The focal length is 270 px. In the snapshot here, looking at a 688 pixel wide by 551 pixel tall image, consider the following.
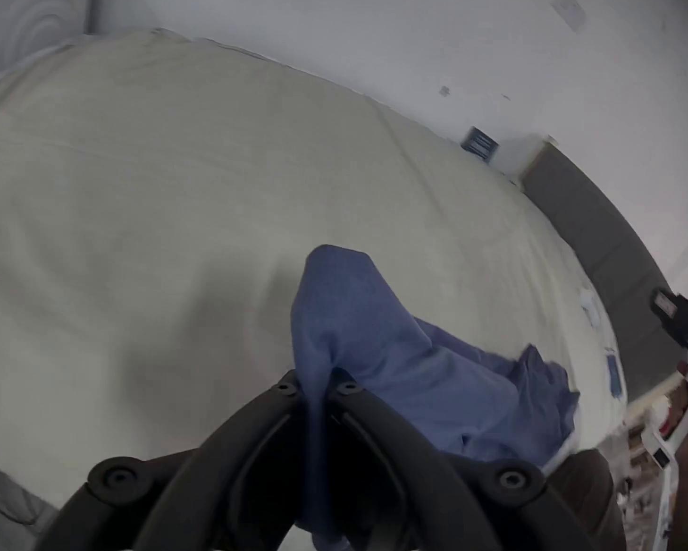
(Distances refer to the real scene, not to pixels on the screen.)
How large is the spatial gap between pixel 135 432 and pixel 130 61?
76.6 cm

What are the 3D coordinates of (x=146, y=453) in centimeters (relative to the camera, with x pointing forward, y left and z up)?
(12.0, 12.4, -12.2)

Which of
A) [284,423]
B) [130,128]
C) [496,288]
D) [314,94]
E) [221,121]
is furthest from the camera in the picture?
[314,94]

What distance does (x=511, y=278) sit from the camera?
47.6 centimetres

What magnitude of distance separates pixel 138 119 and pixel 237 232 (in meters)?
0.264

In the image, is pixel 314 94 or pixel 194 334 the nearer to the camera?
pixel 194 334

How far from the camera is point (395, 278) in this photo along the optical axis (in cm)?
31.6

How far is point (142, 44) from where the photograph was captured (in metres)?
0.455

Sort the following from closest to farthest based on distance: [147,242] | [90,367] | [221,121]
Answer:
[90,367]
[147,242]
[221,121]

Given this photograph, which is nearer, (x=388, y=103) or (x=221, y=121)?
(x=221, y=121)

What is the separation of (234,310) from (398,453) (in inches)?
7.06

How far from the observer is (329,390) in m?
0.095

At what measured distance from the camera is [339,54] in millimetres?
803

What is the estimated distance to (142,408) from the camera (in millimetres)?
134

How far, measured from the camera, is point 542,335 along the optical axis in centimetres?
42.0

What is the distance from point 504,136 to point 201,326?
1466 millimetres

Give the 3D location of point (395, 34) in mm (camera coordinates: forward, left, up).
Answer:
(743, -231, 909)

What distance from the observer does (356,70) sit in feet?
2.814

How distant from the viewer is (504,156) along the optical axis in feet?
3.808

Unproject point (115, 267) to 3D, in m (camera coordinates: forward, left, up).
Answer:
(0.169, 0.189, 0.003)

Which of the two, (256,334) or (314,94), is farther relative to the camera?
(314,94)

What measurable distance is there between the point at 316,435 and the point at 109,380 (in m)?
0.157
